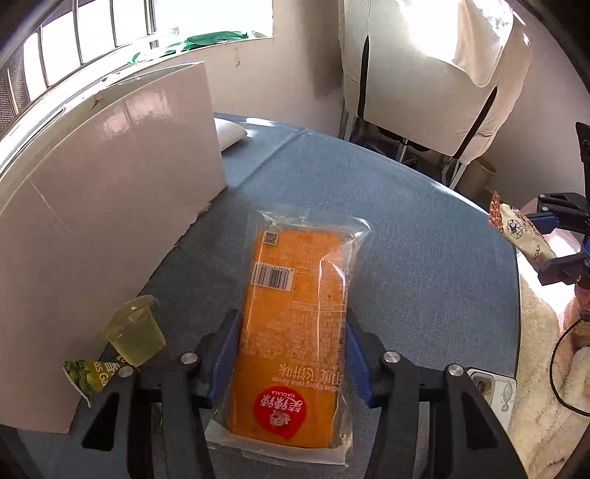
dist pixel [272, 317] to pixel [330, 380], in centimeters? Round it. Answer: 4 centimetres
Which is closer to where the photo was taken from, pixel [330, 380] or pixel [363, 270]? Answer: pixel [330, 380]
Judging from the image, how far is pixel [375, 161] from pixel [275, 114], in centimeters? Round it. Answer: 51 centimetres
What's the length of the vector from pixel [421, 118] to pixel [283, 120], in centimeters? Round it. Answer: 45 centimetres
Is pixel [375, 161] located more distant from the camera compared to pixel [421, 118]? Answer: nope
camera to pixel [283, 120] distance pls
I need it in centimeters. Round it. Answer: 66 centimetres
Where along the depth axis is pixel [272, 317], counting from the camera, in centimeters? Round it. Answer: 11 centimetres
